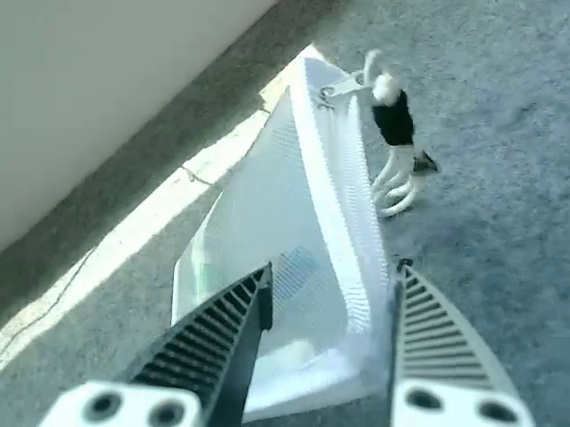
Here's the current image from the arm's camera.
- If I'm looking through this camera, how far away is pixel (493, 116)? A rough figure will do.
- around 30 cm
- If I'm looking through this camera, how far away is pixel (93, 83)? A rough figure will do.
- around 42 cm
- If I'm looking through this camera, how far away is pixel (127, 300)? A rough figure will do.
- around 35 cm
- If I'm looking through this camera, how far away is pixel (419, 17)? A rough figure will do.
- around 38 cm
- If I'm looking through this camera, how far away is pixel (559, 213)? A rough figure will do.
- around 24 cm
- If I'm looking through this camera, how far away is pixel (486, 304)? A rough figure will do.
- around 24 cm
